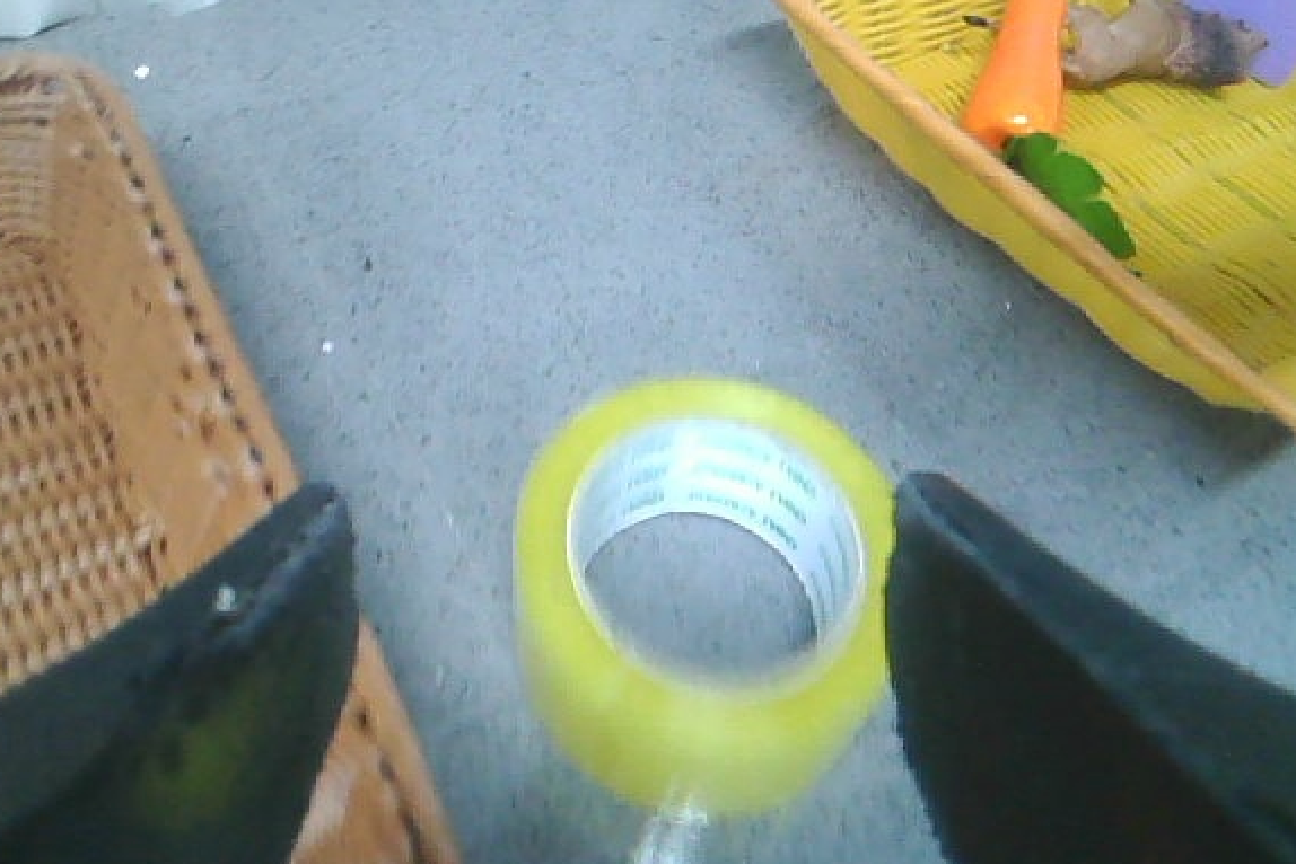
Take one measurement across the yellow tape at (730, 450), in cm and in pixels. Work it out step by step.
Physical span ≈ 12.0 cm
Opposite edges: (687, 807), (713, 379)
Span in the image = √((713 − 687)² + (807 − 379)²) = 429 px
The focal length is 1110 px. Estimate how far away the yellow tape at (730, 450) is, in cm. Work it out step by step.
Depth = focal length × physical span ÷ span in the image = 1110 × 12.0 ÷ 429 = 31.0 cm
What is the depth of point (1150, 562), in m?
0.37
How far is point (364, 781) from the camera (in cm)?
24.3
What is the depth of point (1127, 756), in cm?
6.9
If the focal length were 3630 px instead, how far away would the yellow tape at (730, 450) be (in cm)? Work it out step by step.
Depth = focal length × physical span ÷ span in the image = 3630 × 12.0 ÷ 429 = 101.5 cm
